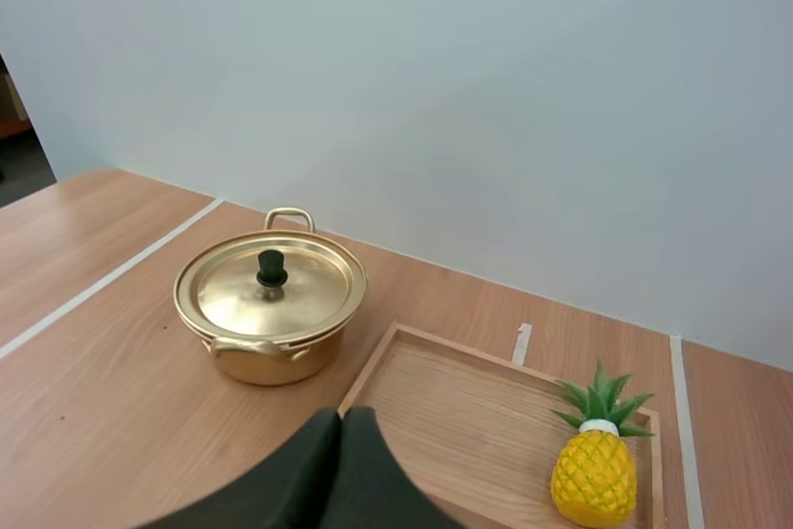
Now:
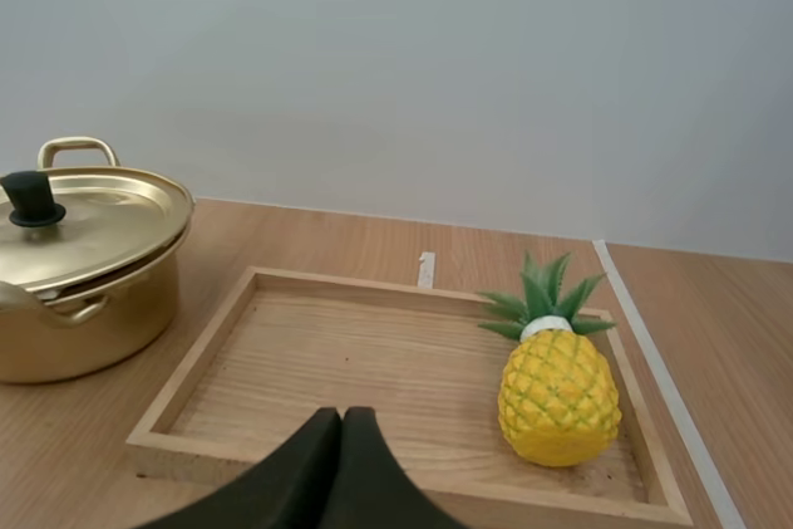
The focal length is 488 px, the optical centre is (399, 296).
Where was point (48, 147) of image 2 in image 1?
[271, 214]
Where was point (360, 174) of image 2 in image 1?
[484, 248]
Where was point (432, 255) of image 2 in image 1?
[529, 327]
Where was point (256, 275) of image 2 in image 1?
[398, 331]
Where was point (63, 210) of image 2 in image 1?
[286, 275]
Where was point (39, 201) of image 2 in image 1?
[275, 269]
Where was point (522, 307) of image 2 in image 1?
[586, 406]
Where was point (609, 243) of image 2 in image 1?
[685, 340]
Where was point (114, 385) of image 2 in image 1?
[301, 396]
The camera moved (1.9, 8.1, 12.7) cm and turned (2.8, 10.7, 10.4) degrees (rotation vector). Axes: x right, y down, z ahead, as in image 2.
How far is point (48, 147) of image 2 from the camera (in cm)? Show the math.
In image 1: (271, 214)
Lens distortion: small
With the camera's turn undone = (271, 214) rotated by (-2.8, -10.7, -10.4) degrees = (157, 268)
Disparity in y = 268 - 147 = 121 px
Pixels from centre = 268 - 296 = -28 px
Depth = (focal length × move down - pixels from centre × move ahead) / disparity = (488 × 8.1 - (-28) × 12.7) / 121 = (3952.8 - (-355.6)) / 121 = 4308.4 / 121 = 35.6 cm
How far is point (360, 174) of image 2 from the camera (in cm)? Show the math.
In image 1: (484, 248)
Lens distortion: small
With the camera's turn undone = (484, 248) rotated by (-2.8, -10.7, -10.4) degrees = (385, 266)
Disparity in y = 266 - 174 = 92 px
Pixels from centre = 266 - 296 = -30 px
Depth = (focal length × move down - pixels from centre × move ahead) / disparity = (488 × 8.1 - (-30) × 12.7) / 92 = (3952.8 - (-381)) / 92 = 4333.8 / 92 = 47.1 cm
